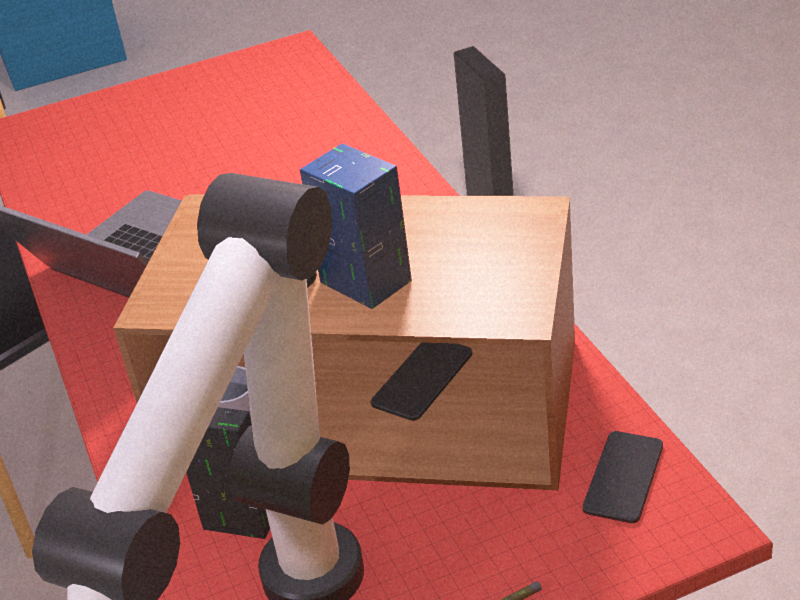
- Tell me the distance from the viewpoint to the box at (362, 225). No need to be exact. Use a full sentence.
- Measured from the camera, the box at (362, 225) is 1.5 m away.
- Tell me if the phone at (623, 477) would slide into a 0.1 m opening without touching the sides. (yes/no)
- Yes.
